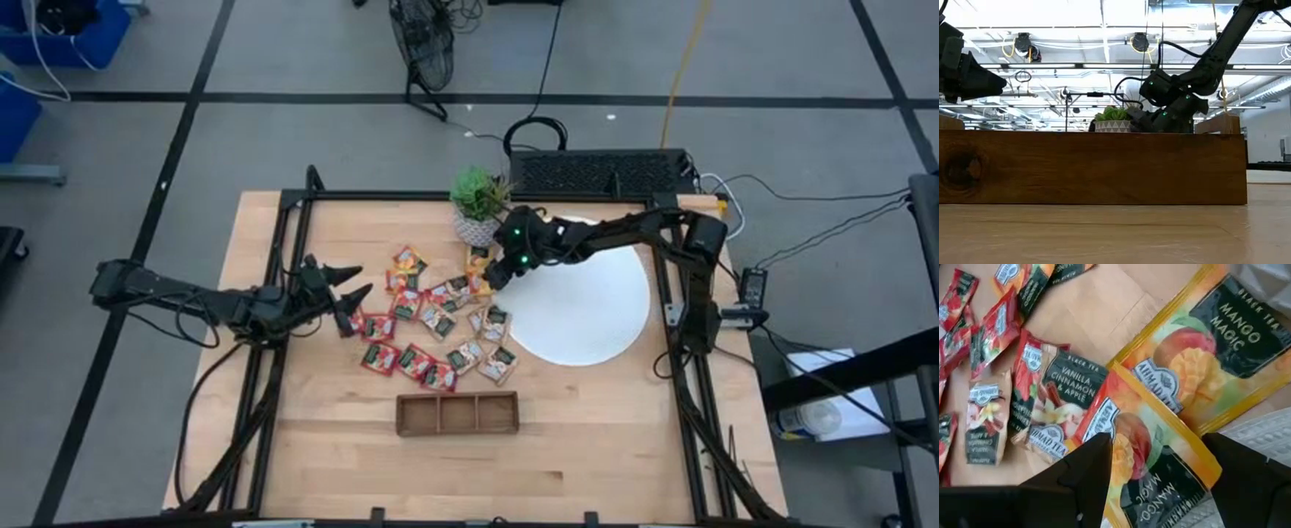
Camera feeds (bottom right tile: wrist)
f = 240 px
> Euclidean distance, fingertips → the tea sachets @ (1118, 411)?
0.024 meters
